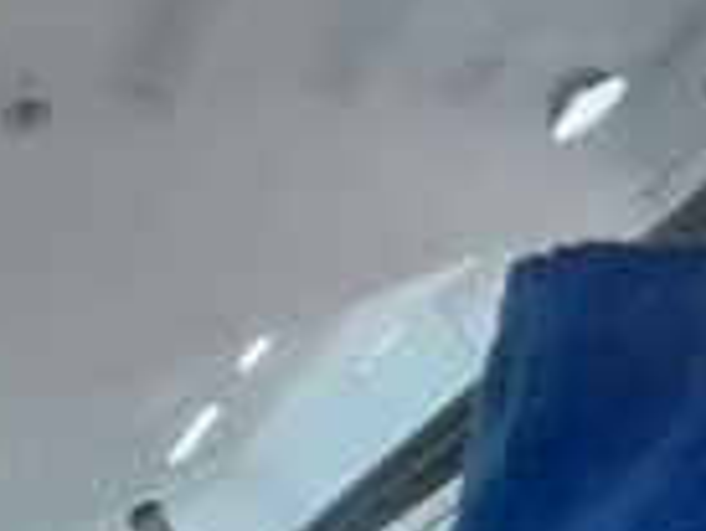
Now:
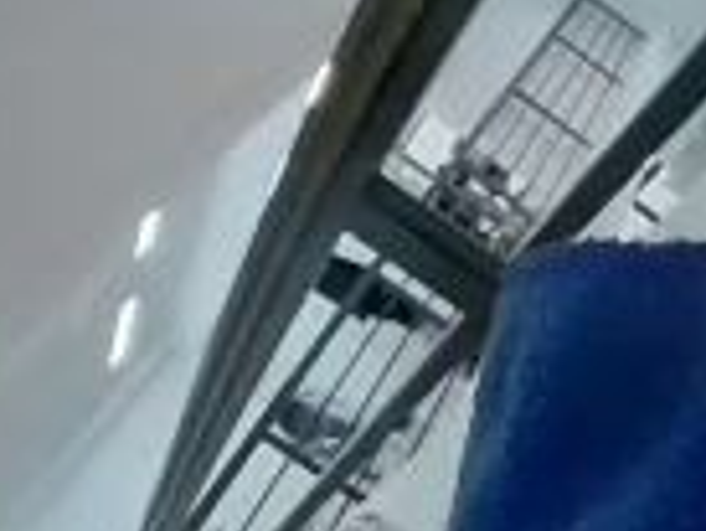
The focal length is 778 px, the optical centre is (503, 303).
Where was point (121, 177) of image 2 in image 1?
[253, 295]
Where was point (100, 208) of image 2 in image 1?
[224, 316]
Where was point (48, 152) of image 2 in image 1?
[207, 244]
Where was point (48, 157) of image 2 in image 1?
[205, 249]
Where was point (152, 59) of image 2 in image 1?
[326, 198]
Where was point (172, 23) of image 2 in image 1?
[355, 173]
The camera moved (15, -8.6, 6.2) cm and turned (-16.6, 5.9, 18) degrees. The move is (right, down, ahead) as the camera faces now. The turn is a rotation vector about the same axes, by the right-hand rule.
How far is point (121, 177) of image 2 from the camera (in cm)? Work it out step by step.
In image 1: (253, 295)
Lens distortion: too large to triangulate
Depth by eye ~ 437.1 cm
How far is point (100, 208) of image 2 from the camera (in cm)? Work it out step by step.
In image 1: (224, 316)
Lens distortion: too large to triangulate
Depth by eye ~ 423.5 cm
